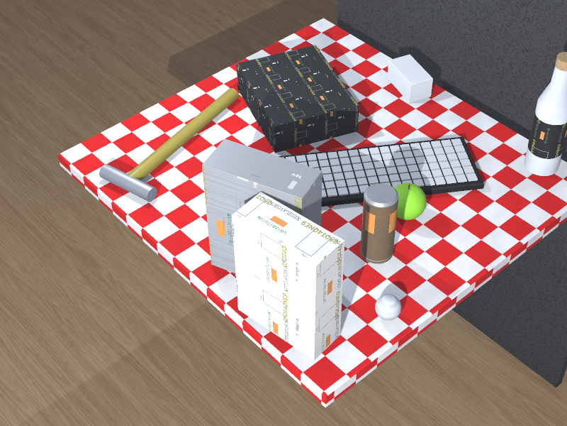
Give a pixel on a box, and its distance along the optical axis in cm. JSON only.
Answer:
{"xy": [297, 98], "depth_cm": 174.7}

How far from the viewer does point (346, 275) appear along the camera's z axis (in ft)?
4.98

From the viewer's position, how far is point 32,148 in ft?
9.03

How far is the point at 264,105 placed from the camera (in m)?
1.73

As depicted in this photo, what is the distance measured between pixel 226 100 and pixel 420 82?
0.37m

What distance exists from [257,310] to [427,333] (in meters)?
0.92

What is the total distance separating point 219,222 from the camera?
1.46 metres

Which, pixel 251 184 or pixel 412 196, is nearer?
pixel 251 184

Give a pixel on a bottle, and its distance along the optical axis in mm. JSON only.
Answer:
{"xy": [549, 124], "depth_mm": 1602}

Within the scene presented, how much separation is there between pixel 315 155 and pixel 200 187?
0.21 m

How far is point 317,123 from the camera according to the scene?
172.3 cm

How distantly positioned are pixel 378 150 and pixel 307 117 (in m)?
0.14

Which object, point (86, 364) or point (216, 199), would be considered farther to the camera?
point (86, 364)

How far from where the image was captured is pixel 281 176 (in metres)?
1.37

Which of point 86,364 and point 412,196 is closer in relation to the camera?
point 412,196

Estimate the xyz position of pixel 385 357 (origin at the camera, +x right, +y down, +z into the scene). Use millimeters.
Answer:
(152, 215, 1424)

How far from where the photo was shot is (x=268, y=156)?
1399mm

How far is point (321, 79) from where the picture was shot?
5.865 feet

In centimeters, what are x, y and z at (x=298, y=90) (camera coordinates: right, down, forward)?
(2.7, -22.6, 176.3)
